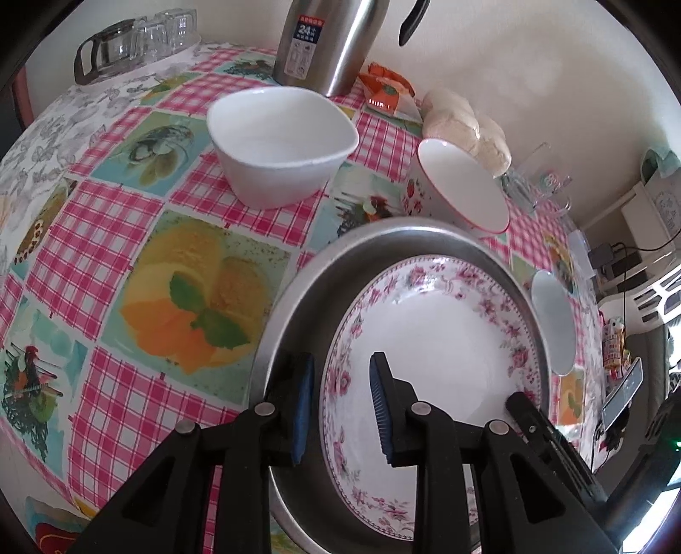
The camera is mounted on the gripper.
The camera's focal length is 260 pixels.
**Question:** What is the distance between the camera and the spot at pixel column 272, row 268?
**Answer:** 0.184 meters.

**Question:** What is the distance between the camera and the spot at pixel column 161, row 341?
**Answer:** 0.141 meters.

**Question:** What is the distance between the camera and the spot at pixel column 168, row 304?
**Answer:** 0.151 meters.

**Question:** What is the distance between the camera and the spot at pixel column 390, row 407?
**Answer:** 0.083 meters.

**Question:** What is the distance between the camera and the spot at pixel column 114, row 287?
**Answer:** 0.139 meters.

**Question:** What is the distance between the camera and the spot at pixel column 190, row 175?
**Answer:** 0.187 meters.

